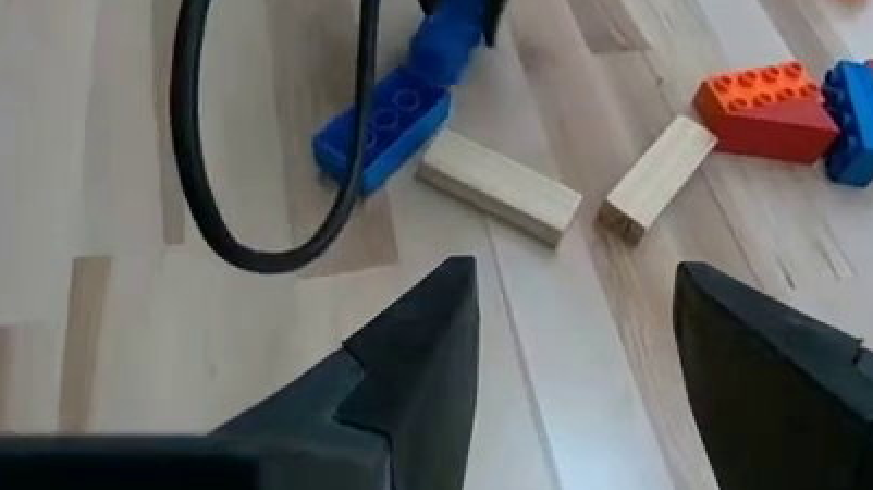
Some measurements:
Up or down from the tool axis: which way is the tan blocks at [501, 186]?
down
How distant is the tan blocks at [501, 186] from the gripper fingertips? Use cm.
22.3
